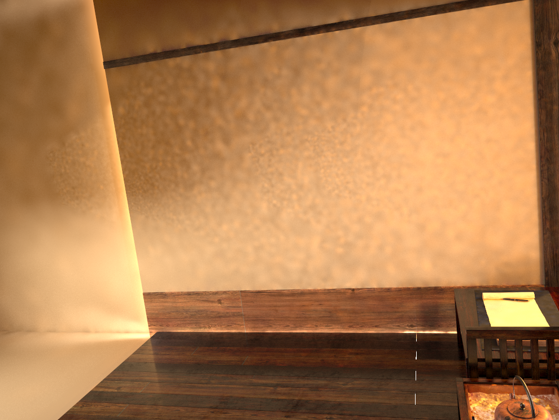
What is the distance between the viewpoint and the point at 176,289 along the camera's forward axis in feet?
12.5

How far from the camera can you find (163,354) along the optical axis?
11.5 ft

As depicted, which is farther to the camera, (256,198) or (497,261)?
(256,198)

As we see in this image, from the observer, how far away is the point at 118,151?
3685mm

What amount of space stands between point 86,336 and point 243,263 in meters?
1.53

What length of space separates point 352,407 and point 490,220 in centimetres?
141

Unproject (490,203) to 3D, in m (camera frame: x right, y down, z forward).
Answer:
(1.30, -0.04, 3.07)

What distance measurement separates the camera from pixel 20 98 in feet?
12.7

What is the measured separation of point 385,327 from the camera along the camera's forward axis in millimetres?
3405

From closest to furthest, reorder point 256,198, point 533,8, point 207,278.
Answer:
1. point 533,8
2. point 256,198
3. point 207,278

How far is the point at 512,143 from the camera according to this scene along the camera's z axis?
2.96 meters

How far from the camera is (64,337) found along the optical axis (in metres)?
4.13

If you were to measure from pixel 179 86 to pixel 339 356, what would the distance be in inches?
82.3

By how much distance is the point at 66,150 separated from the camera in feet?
12.7

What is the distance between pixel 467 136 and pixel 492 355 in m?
1.33

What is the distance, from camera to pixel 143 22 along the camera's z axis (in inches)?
135

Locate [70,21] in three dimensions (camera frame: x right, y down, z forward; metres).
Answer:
(-1.53, -1.37, 3.63)

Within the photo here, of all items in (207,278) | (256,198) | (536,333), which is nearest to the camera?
(536,333)

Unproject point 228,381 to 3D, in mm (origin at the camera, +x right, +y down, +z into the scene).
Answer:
(-306, 1027, 3035)

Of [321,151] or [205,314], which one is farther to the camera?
[205,314]

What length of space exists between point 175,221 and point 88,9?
1653 mm

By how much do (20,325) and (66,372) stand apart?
3.65ft

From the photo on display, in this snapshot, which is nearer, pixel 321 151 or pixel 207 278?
pixel 321 151
